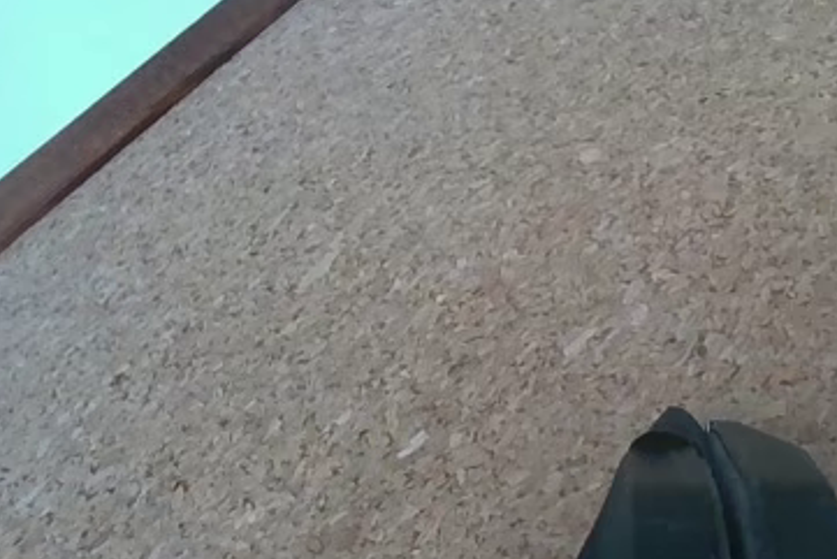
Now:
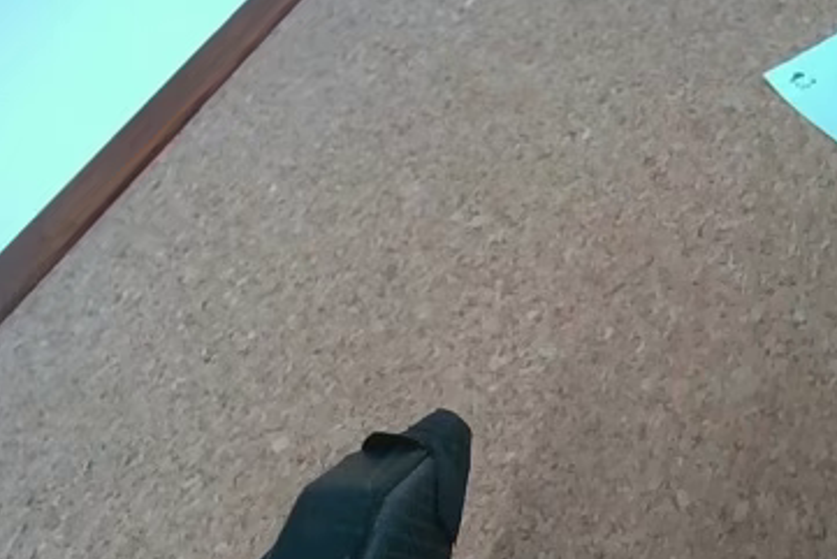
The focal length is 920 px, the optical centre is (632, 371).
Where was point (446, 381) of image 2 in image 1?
[806, 111]
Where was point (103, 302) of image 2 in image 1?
out of view
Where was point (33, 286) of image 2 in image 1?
out of view
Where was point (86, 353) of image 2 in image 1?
[378, 45]
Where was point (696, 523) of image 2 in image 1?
out of view
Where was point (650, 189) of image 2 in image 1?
out of view
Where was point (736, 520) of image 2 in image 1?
out of view
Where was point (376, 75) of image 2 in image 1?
out of view
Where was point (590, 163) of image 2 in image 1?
out of view
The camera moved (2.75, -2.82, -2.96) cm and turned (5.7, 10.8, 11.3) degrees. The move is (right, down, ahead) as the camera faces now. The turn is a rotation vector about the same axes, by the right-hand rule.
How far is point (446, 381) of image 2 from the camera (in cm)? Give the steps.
Match in image 1: (806, 111)
Lens distortion: small
Corrected for the turn = (806, 111) rotated by (-5.7, -10.8, -11.3) degrees = (586, 199)
Parallax in y = 199 - 381 = -182 px
Pixels from centre = 199 - 371 = -172 px
Depth = (focal length · move down - pixels from centre · move ahead) / parallax = (920 · (-2.82) - (-172) · (-2.96)) / (-182) = (-2594.4 - 509.12) / (-182) = -3103.52 / (-182) = 17.1 cm
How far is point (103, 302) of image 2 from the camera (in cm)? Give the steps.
Match in image 1: out of view, so can't triangulate
Estimated depth ≈ 20.8 cm
